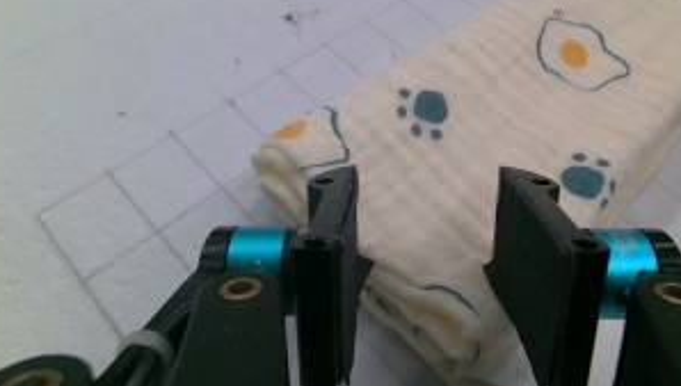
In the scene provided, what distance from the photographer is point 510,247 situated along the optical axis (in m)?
0.08

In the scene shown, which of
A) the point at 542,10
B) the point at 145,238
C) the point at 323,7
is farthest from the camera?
the point at 323,7

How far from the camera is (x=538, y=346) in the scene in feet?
0.24

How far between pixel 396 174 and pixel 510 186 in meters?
0.04

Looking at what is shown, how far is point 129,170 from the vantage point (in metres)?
0.14

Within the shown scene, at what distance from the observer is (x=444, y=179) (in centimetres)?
11.8

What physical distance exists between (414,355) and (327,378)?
0.156 feet

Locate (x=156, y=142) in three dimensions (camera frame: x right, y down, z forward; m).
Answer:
(-0.052, -0.014, 0.145)

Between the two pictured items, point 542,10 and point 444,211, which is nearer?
point 444,211

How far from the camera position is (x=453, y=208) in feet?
0.35

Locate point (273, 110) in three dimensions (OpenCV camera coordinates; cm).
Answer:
(-2.0, -2.5, 15.3)

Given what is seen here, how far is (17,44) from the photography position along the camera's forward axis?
16.1cm

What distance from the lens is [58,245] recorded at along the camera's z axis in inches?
4.99

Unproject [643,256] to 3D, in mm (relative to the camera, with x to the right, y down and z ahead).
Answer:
(48, 10, 74)

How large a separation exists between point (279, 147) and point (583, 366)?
0.07 m

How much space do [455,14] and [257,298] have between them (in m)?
0.15

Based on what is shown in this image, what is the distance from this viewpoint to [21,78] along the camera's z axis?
15.4cm

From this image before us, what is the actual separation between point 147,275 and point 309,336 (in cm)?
6.6

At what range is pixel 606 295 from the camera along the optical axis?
7.3 centimetres

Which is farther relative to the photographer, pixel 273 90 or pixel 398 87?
pixel 273 90

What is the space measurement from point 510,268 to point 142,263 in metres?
0.09

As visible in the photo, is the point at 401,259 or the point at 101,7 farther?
the point at 101,7

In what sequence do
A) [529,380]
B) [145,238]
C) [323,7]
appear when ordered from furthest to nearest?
[323,7], [145,238], [529,380]
